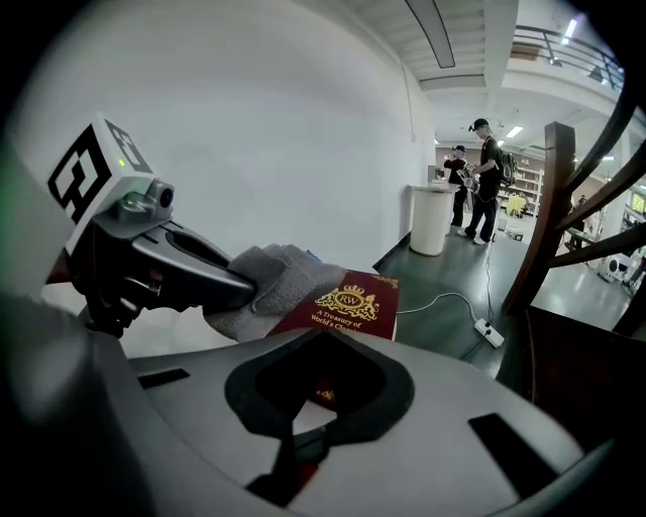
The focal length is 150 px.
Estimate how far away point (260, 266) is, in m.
0.14
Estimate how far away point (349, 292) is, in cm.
25.0
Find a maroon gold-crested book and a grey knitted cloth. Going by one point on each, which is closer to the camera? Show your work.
Maroon gold-crested book: pixel (364, 302), depth ≈ 22.6 cm
Grey knitted cloth: pixel (286, 275), depth ≈ 14.0 cm
Depths: 14.0 < 22.6
Closer: grey knitted cloth
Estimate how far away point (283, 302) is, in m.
0.14
